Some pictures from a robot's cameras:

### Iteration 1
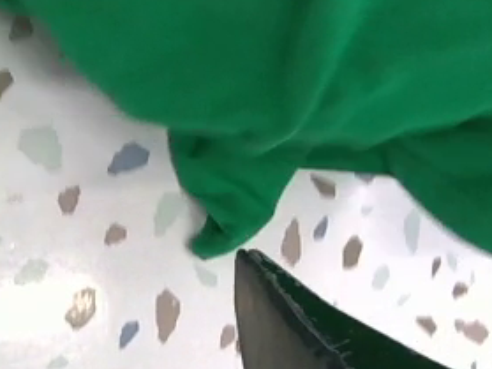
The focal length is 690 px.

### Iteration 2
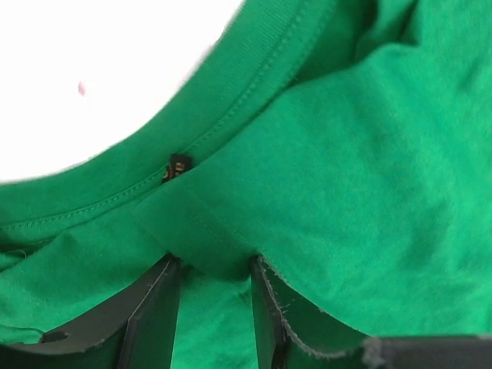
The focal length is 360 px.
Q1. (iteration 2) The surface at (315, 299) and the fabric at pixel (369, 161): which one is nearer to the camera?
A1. fabric at pixel (369, 161)

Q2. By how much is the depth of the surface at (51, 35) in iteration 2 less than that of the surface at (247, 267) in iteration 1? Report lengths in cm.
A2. 2.5


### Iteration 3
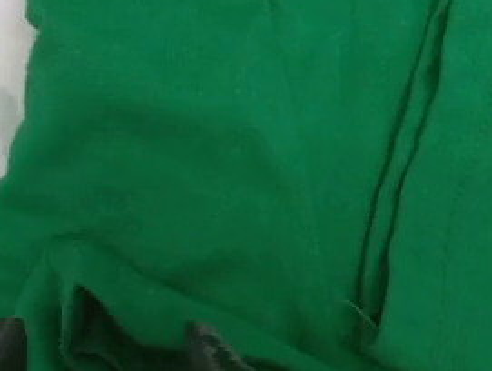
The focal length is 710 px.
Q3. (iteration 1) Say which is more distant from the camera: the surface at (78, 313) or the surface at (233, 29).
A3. surface at (78, 313)


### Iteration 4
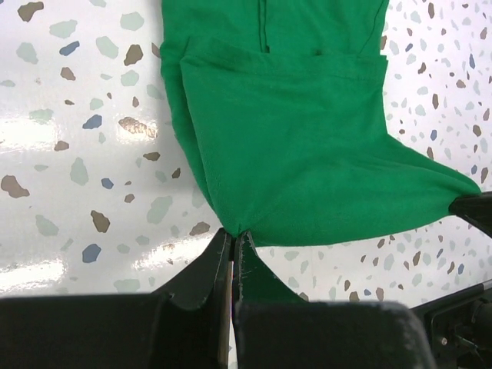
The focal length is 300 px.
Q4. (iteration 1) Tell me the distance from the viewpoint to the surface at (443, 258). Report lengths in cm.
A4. 39.5

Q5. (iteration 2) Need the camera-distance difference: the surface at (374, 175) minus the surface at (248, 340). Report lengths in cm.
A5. -2.6

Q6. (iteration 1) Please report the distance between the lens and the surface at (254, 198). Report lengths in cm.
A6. 29.1

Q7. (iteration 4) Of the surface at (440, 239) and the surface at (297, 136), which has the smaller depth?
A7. surface at (297, 136)

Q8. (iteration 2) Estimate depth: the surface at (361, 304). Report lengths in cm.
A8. 17.7

